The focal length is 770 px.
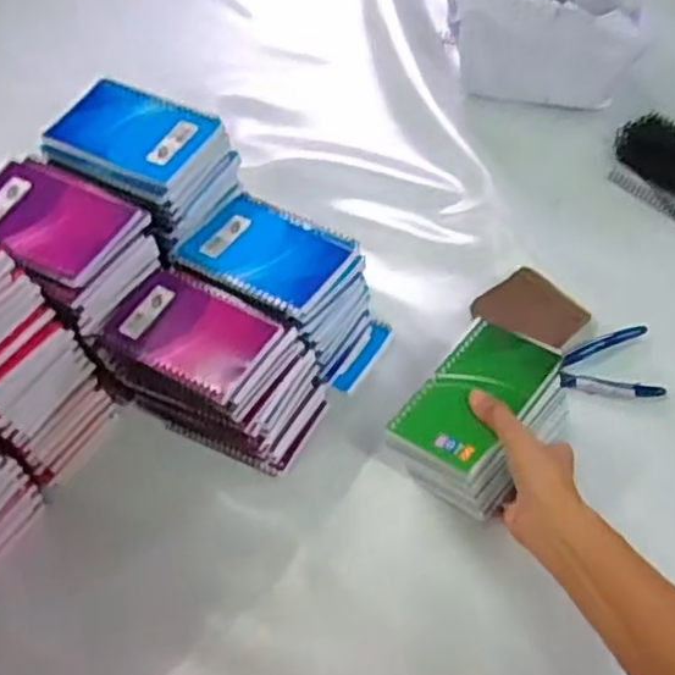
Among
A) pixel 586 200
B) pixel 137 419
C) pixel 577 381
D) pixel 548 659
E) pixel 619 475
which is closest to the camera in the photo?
pixel 548 659

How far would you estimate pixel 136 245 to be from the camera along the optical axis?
697mm

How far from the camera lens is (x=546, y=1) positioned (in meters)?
0.831

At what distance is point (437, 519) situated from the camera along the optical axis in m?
0.650

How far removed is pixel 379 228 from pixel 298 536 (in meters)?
0.384

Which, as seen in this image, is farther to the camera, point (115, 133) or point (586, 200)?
point (586, 200)

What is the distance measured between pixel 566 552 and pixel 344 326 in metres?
0.336

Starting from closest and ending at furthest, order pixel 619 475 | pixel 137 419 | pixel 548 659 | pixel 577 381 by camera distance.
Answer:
pixel 548 659 → pixel 619 475 → pixel 577 381 → pixel 137 419

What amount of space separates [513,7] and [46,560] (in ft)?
2.344

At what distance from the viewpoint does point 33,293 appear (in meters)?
0.638

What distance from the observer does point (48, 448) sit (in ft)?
2.385

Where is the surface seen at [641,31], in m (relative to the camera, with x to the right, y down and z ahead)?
(0.333, -0.330, 0.852)

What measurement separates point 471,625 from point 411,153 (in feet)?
1.763

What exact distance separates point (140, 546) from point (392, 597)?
0.726 ft

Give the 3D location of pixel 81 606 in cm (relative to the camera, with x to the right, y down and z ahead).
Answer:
(-20.5, 22.0, 63.7)

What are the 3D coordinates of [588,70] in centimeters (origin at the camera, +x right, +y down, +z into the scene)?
(27.7, -28.7, 85.6)

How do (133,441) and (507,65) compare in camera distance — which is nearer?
(133,441)

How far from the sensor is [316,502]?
2.249 feet

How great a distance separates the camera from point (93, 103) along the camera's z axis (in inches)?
30.45

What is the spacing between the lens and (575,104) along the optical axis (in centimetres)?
89.1

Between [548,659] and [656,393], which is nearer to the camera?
[548,659]

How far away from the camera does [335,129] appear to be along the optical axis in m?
0.976

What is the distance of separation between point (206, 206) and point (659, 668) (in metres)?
0.548
